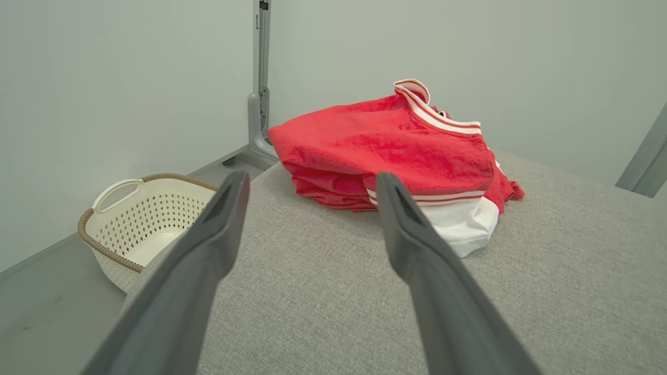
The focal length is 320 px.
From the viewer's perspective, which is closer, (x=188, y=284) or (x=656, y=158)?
(x=188, y=284)

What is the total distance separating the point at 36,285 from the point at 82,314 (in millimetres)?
124

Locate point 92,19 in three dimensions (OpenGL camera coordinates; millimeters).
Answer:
(-409, 286, -475)

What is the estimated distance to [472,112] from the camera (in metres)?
0.786

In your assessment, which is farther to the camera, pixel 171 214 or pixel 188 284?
pixel 171 214

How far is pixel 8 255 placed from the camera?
1.629 feet

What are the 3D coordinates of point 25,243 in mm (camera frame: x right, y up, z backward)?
(-552, -104, -513)

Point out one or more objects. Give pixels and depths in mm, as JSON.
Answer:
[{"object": "crumpled red garment", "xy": [388, 149], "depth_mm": 307}, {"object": "cream perforated basket", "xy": [146, 220], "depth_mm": 685}, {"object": "grey fabric-covered table", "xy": [570, 306], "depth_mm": 268}]

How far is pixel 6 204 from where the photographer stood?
18.29 inches

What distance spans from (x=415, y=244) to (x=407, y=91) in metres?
0.347

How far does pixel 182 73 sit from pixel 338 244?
0.607m

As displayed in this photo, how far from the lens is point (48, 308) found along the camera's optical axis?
51.7cm

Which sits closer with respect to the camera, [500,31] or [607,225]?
[607,225]

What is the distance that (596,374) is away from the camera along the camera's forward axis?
227 millimetres

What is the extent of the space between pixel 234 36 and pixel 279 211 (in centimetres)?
64.6

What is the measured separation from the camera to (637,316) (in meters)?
0.266

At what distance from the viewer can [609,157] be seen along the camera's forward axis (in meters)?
0.707

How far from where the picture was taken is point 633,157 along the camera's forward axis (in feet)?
2.262
